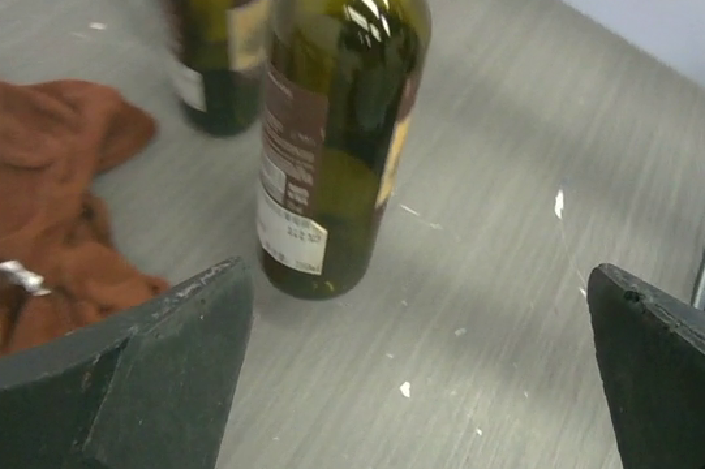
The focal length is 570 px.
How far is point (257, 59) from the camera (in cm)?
42.4
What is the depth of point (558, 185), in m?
0.56
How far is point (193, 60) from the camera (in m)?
0.40
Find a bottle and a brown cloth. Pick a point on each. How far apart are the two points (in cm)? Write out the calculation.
Bottle: pixel (349, 7), depth ≈ 22.4 cm
Brown cloth: pixel (4, 146), depth ≈ 37.7 cm
Offset in the image plane ≈ 25.9 cm
Depth offset = 37.7 − 22.4 = 15.3 cm
Total distance = √(offset in the image plane² + depth offset²) = √(25.9² + 15.3²) = 30.1 cm
